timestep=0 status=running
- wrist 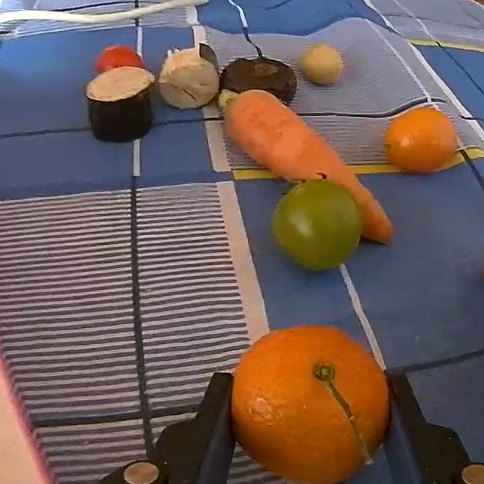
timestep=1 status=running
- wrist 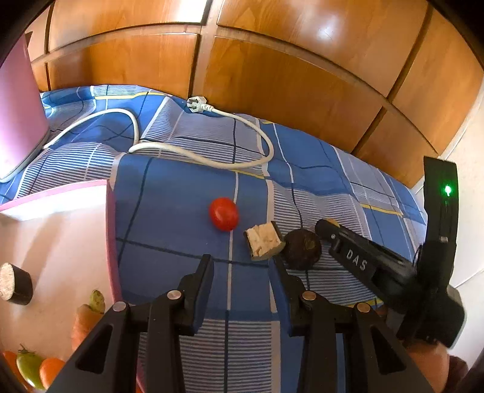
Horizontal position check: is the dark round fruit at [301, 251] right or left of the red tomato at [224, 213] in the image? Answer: Right
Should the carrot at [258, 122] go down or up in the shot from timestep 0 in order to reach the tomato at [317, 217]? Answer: Down
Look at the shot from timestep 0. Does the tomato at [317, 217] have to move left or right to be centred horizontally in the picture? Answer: Left
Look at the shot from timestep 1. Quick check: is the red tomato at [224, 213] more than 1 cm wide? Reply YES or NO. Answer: YES
